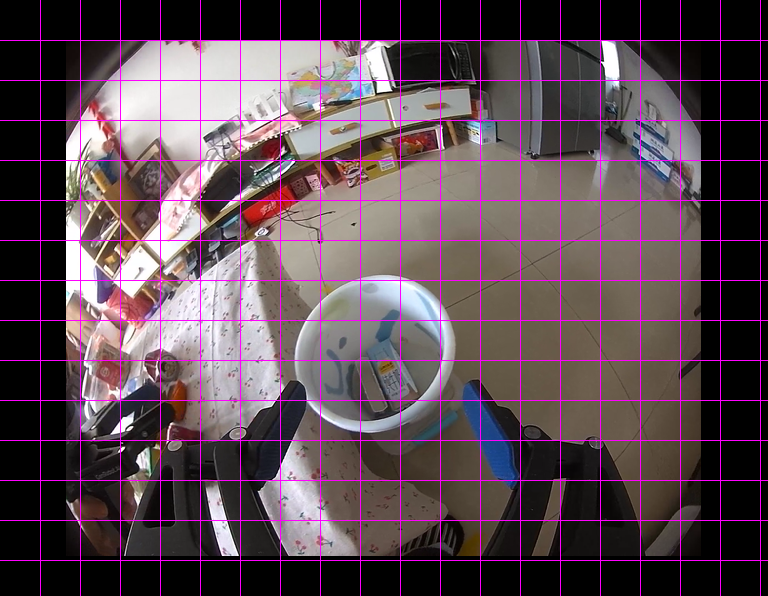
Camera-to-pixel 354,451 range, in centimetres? 34.7 cm
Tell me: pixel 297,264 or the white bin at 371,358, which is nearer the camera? The white bin at 371,358
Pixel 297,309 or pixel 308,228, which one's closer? Pixel 297,309
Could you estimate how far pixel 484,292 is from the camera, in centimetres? 62.0 cm
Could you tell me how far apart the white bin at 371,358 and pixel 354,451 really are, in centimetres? 16.0 cm
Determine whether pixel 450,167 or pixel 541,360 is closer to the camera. Pixel 541,360
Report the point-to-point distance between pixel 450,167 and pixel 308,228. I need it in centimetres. 73.2 cm
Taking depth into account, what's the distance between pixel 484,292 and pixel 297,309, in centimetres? 47.0 cm
